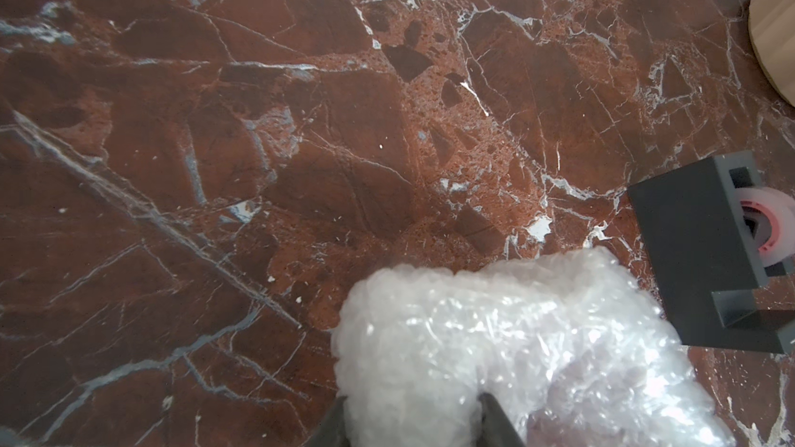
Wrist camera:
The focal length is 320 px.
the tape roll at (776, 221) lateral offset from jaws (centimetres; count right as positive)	+22
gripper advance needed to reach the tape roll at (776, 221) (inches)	4
